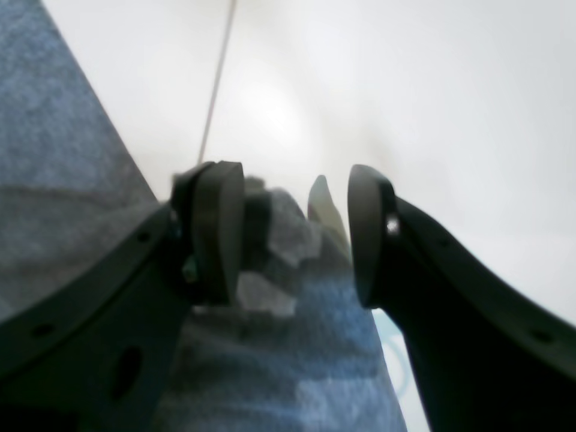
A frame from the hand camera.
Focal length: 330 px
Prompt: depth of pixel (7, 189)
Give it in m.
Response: approximately 0.124 m

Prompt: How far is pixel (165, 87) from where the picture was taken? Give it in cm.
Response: approximately 12.9 cm

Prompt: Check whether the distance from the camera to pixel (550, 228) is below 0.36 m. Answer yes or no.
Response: yes

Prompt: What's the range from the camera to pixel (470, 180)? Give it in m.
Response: approximately 0.162 m

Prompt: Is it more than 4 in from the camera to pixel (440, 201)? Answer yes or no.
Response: yes

